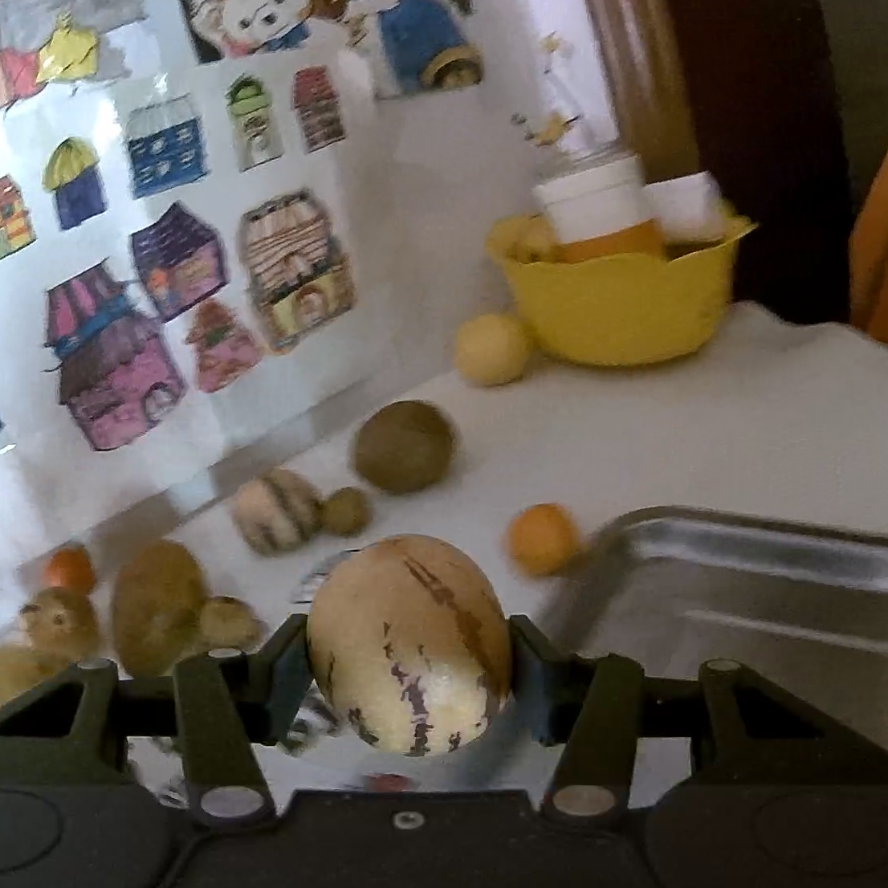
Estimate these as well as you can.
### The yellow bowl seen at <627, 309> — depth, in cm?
approx. 38.2 cm

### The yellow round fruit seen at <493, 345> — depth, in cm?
approx. 44.3 cm

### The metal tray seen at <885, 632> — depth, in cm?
approx. 18.7 cm

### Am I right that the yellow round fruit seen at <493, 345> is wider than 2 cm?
yes

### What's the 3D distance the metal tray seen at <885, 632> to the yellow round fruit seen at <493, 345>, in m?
approx. 0.335 m

